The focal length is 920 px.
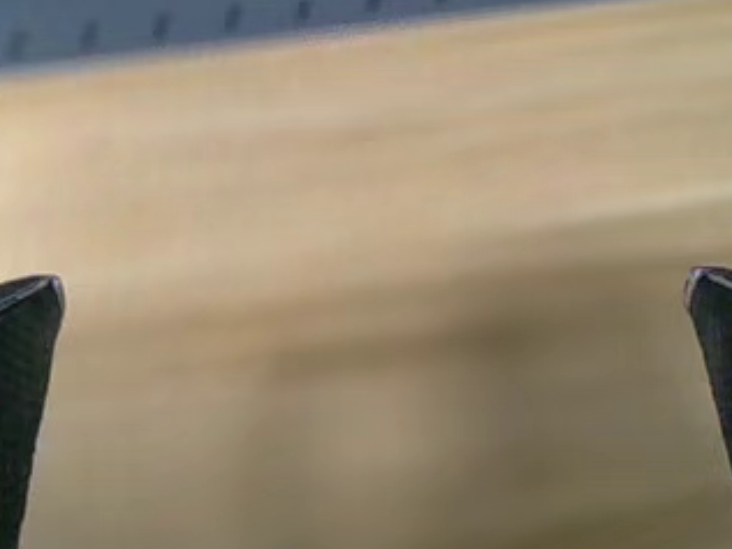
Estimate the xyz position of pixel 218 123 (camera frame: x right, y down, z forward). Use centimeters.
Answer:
(-4.5, -4.6, 27.7)

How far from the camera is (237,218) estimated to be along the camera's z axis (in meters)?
0.25

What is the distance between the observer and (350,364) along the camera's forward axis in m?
0.22

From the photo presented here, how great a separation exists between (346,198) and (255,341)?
5.5cm

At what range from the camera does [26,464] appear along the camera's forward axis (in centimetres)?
9.1

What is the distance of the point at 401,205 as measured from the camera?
0.839 feet

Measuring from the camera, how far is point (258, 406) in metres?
0.21

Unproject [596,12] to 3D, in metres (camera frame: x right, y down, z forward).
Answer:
(0.078, -0.090, 0.316)

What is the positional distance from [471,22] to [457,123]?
0.05m

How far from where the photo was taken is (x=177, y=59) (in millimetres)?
297

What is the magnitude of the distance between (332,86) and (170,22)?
0.185ft

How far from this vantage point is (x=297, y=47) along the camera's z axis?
0.988 feet

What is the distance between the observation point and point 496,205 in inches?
10.09

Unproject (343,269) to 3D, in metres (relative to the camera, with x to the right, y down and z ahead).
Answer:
(-0.006, -0.001, 0.239)

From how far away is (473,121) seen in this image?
10.99 inches
